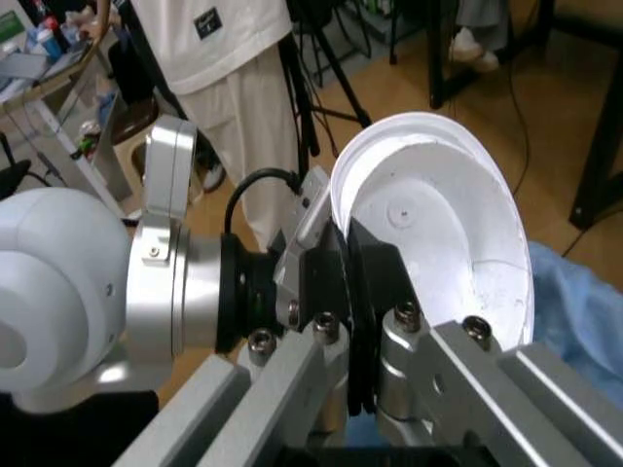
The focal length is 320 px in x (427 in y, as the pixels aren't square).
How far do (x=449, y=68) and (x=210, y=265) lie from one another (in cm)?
204.6

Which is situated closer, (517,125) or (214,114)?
(214,114)

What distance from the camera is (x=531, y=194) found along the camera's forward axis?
129.2 cm

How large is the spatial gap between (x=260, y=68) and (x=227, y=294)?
1.847ft

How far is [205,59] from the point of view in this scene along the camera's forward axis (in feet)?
2.18

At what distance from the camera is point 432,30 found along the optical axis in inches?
61.94

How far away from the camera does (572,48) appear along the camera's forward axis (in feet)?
5.65

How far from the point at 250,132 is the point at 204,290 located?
0.57 metres

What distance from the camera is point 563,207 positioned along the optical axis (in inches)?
47.75

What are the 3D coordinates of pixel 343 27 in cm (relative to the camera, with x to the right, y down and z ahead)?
(29.1, -136.6, 275.5)

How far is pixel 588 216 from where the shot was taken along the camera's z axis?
43.38 inches

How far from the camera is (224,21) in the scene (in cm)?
63.6

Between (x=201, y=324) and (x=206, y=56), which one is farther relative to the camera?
(x=206, y=56)

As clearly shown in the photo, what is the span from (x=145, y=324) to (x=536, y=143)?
1.71 meters

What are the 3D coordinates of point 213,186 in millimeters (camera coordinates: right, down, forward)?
(-673, -258, 2201)

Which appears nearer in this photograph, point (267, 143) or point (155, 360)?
point (155, 360)

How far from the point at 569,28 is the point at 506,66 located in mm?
321

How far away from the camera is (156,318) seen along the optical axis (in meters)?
0.22

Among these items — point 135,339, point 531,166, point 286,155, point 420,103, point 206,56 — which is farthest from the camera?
point 420,103

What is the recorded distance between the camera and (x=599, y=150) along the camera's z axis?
0.98m

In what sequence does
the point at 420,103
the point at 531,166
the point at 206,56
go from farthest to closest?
the point at 420,103 > the point at 531,166 > the point at 206,56

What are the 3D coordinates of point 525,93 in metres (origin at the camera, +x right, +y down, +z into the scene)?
(1.126, -0.556, 1.636)

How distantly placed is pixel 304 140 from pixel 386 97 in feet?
3.98
